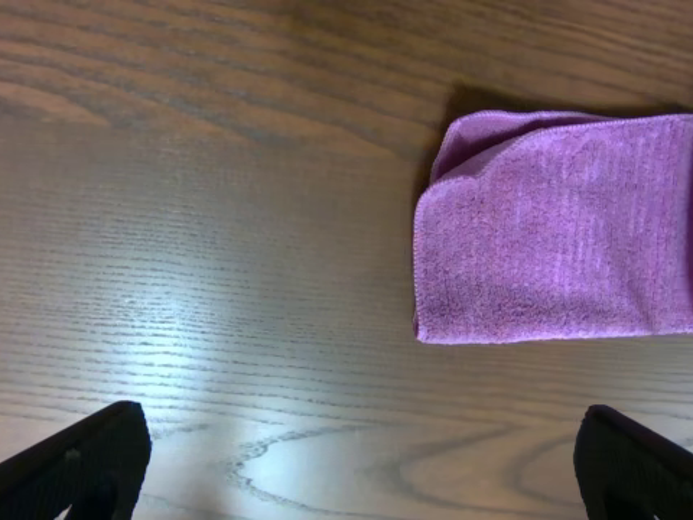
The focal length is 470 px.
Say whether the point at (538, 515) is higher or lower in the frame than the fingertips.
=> Lower.
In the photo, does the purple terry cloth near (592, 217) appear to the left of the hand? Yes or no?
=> No
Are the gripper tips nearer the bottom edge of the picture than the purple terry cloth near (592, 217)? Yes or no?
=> Yes.
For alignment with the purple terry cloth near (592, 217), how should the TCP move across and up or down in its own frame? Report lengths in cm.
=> 15.2 cm right, 3.5 cm down.
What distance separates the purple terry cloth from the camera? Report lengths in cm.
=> Around 30.1 cm.
